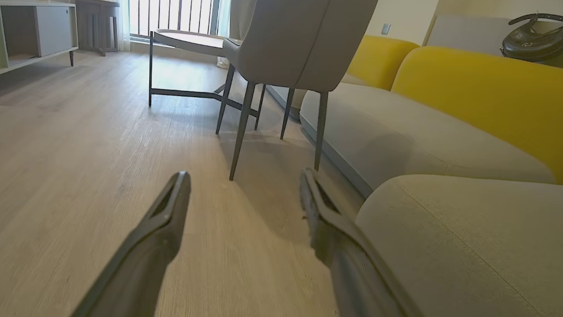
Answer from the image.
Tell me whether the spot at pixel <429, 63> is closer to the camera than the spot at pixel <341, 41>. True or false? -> False
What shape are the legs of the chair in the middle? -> Thin, straight and slightly tapered
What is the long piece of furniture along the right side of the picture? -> It is a sofa.
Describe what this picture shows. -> A low view between two gripper fingers shows a living room with a wood-look floor, a chair, a low table, a cabinet and a grey sofa with yellow backs.
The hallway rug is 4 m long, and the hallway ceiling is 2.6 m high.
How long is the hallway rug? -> 4 m
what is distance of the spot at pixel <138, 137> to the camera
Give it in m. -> Somewhere near 1.28 m.
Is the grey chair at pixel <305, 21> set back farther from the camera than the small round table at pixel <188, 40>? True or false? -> False
